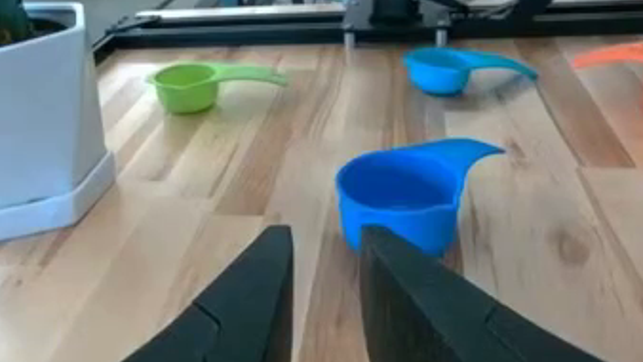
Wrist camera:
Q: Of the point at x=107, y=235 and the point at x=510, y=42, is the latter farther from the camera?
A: yes
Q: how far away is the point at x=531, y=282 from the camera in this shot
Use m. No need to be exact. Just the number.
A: 0.37
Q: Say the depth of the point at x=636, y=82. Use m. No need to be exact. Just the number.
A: 0.60
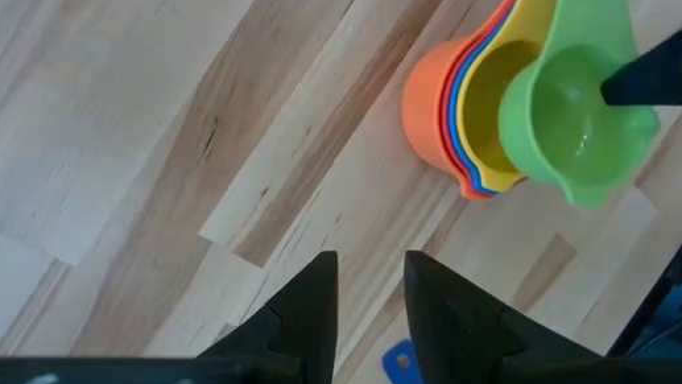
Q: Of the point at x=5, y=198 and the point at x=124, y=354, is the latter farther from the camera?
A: yes
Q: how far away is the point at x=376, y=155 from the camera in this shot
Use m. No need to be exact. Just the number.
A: 0.27
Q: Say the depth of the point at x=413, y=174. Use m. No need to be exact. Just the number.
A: 0.28
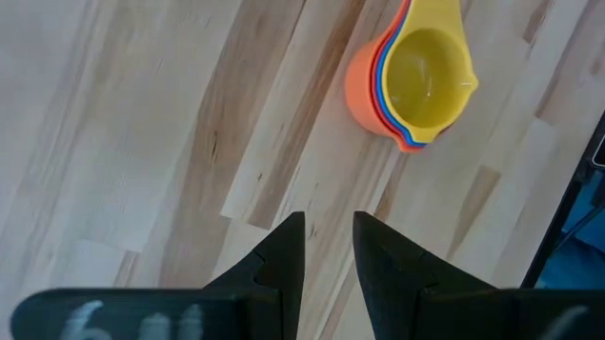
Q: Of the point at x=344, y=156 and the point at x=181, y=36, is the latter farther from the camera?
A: no
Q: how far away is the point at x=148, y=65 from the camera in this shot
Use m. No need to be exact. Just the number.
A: 0.22
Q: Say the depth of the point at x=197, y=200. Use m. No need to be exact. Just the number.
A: 0.24
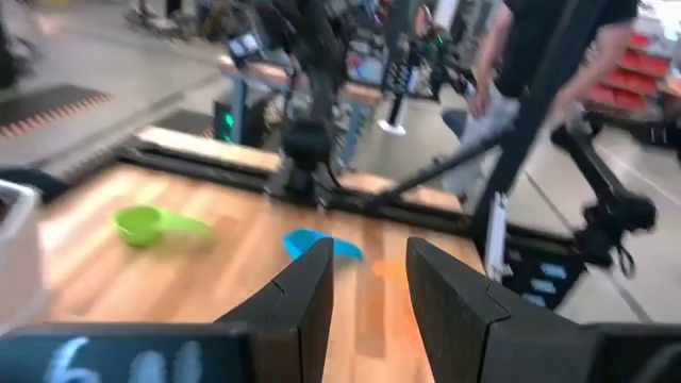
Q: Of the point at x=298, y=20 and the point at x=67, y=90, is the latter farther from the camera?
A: yes
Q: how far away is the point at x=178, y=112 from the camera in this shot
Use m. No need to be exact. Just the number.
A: 3.19
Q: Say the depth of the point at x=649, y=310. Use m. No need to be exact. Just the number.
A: 2.00
